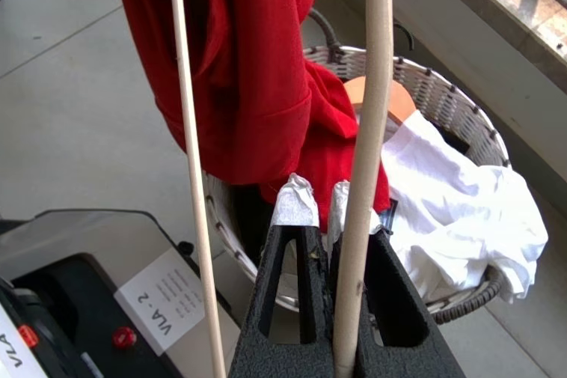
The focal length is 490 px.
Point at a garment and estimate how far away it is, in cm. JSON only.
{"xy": [467, 224], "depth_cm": 51.9}
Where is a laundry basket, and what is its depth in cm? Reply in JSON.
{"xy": [443, 102], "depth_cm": 62.1}
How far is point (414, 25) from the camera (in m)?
0.925
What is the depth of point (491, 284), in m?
0.461
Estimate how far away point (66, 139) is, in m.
0.965
